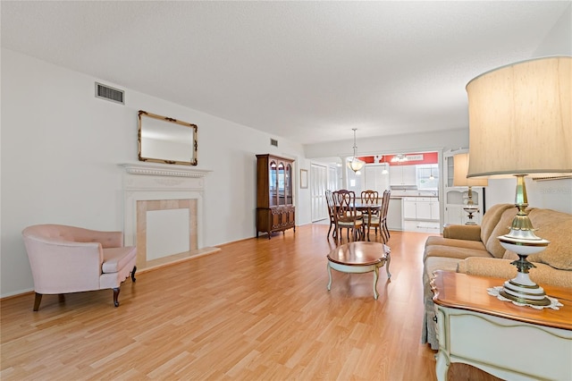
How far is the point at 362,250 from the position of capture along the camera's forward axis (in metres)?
3.16

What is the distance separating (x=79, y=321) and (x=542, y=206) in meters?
4.46

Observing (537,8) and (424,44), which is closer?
(537,8)

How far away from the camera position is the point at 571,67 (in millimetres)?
1012

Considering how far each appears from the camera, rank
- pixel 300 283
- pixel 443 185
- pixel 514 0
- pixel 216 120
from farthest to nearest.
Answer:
pixel 443 185 > pixel 216 120 > pixel 300 283 > pixel 514 0

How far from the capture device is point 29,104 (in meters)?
2.93

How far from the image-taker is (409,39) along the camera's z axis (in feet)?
8.46

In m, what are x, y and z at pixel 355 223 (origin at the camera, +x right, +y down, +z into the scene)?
(1.38, 0.65, 5.24)

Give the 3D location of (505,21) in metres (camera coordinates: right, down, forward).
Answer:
(1.92, -1.48, 2.31)

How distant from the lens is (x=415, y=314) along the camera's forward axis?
91.0 inches

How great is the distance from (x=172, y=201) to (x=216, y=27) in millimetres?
2907

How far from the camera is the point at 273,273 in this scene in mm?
3553

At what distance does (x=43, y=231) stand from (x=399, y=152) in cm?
719

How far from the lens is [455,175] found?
3.77 metres

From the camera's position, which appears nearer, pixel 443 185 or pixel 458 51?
pixel 458 51

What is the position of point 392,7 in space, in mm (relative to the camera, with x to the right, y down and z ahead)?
(853, -1460, 2107)

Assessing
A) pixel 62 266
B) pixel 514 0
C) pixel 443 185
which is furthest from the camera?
pixel 443 185

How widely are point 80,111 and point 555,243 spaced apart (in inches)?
183

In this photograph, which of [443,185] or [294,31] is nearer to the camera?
[294,31]

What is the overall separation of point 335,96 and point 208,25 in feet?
7.61

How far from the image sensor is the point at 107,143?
361cm

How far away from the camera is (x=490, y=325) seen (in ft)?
3.56

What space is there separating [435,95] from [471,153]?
11.7 feet
